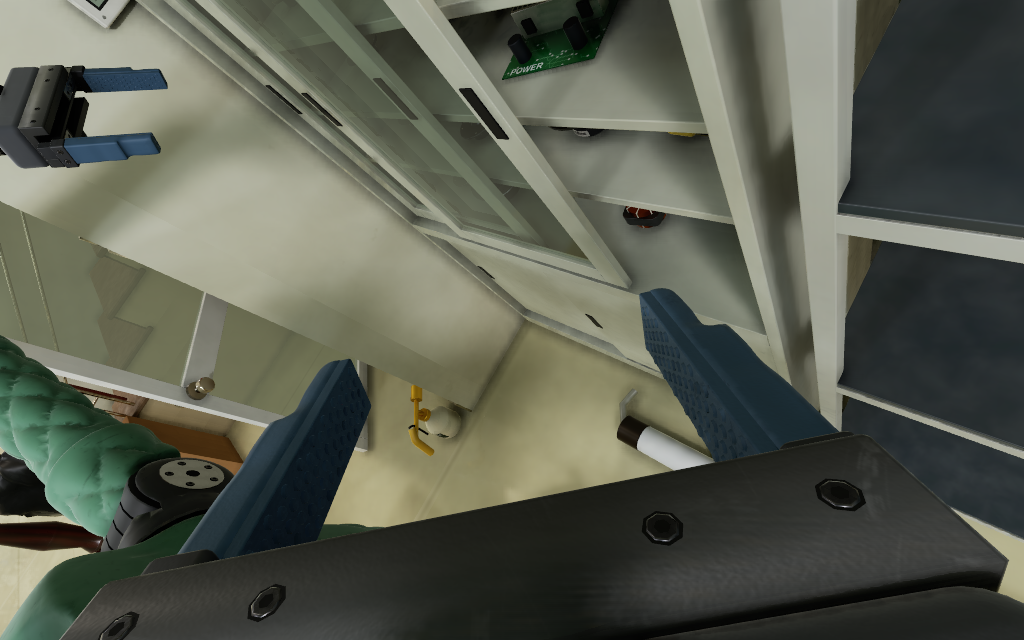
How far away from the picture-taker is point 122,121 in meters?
0.87

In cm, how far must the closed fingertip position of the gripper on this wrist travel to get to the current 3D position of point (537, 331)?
167.2

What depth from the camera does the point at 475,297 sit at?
1651mm

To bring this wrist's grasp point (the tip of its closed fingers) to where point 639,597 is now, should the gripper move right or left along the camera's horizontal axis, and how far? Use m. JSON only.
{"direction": "right", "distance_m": 0.018}

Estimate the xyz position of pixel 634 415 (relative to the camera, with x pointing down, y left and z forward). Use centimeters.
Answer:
(30.5, -39.1, 147.6)

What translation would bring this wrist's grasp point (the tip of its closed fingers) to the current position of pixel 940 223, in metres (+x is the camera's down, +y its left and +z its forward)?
(-0.072, -0.279, 0.144)

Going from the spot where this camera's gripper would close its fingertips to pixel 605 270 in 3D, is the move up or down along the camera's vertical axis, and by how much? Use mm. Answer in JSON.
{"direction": "up", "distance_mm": 99}

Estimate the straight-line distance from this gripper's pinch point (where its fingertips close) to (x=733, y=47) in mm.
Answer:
307

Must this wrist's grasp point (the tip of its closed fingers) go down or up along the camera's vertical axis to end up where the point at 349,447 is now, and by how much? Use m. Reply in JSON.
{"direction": "down", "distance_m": 0.027}

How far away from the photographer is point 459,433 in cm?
181.8

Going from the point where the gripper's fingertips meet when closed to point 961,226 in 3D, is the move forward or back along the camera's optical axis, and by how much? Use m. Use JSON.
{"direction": "forward", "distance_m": 0.138}

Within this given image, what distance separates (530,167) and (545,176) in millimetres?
23

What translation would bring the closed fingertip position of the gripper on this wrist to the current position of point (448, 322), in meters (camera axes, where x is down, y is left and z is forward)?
(-0.002, 0.215, 1.446)

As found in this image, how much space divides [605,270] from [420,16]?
0.50 metres

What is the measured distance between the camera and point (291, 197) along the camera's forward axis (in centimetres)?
112.1

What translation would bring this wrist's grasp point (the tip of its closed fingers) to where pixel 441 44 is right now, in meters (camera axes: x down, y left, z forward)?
(-0.287, 0.066, 0.312)

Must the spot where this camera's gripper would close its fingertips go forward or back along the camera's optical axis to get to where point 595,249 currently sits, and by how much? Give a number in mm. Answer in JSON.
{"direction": "forward", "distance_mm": 607}

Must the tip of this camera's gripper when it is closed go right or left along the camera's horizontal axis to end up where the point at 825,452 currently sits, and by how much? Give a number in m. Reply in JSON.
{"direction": "right", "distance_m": 0.045}

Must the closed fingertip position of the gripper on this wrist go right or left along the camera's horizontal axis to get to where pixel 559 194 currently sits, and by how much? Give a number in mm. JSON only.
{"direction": "right", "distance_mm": 70}
